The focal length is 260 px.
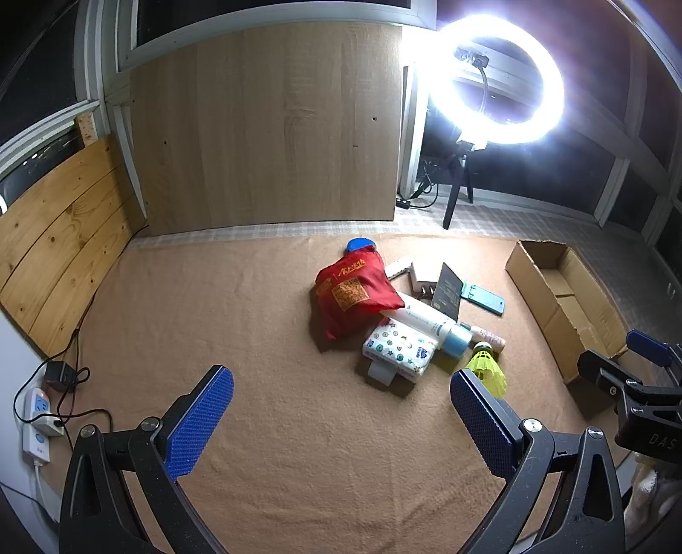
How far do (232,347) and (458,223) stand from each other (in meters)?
0.509

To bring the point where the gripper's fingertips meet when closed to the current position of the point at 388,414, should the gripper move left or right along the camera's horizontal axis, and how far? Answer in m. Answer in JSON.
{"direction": "right", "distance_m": 0.050}

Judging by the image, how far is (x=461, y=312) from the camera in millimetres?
356

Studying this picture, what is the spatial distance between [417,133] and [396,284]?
0.352 metres

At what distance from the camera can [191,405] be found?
0.074 metres

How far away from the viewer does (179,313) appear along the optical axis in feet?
1.126

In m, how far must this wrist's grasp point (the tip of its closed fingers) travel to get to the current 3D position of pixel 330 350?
0.187

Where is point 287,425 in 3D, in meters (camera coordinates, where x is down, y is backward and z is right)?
(0.144, -0.247, -0.058)

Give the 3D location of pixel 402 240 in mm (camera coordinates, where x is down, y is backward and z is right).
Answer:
(-89, -466, 111)

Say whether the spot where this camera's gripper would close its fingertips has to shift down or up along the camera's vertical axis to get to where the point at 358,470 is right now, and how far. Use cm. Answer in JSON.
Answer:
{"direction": "down", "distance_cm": 14.5}

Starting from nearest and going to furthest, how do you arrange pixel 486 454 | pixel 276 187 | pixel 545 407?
pixel 486 454, pixel 545 407, pixel 276 187

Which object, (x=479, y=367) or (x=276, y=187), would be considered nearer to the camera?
(x=479, y=367)

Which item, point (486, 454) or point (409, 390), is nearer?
point (486, 454)

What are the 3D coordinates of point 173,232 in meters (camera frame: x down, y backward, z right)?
(-0.129, -0.493, -0.378)

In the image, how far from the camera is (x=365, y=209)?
1.655 feet

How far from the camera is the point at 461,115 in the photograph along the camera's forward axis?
0.391 meters

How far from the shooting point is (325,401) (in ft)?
0.881

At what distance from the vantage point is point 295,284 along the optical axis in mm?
390

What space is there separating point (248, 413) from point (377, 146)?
0.468 m

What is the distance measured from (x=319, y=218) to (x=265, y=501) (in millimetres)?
478

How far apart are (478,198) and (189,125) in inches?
28.24

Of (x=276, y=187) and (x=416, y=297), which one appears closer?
(x=416, y=297)

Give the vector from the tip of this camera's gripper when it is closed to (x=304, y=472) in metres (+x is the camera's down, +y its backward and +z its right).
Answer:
(0.147, -0.082, -0.037)

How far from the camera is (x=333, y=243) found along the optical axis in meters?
0.459

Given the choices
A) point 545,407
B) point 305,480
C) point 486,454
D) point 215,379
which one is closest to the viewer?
point 486,454

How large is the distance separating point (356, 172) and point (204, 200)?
31.1cm

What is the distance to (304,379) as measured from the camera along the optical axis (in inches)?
11.26
